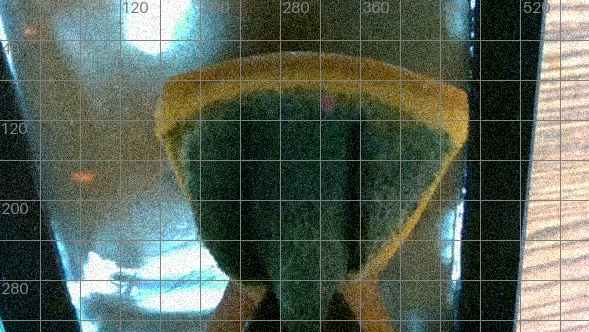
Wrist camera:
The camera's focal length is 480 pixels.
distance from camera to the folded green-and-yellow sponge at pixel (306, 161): 8.7 cm
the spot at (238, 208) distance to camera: 9.1 cm
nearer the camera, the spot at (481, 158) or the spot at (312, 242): the spot at (312, 242)
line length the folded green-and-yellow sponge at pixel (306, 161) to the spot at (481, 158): 12.5 cm
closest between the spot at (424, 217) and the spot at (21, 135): the spot at (21, 135)
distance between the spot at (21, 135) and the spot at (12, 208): 2.7 cm
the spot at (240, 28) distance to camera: 17.2 cm
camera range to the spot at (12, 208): 17.3 cm
